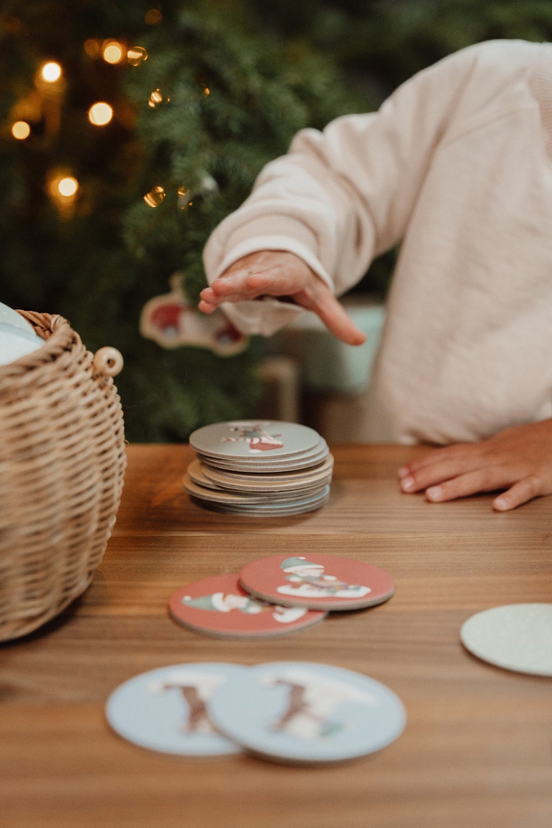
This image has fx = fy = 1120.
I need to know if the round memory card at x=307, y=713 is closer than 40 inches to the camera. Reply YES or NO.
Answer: YES
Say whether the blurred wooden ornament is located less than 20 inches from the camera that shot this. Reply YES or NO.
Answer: NO
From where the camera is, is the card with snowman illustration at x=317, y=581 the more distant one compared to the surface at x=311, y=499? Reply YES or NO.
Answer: NO
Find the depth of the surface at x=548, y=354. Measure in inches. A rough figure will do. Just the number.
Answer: 27
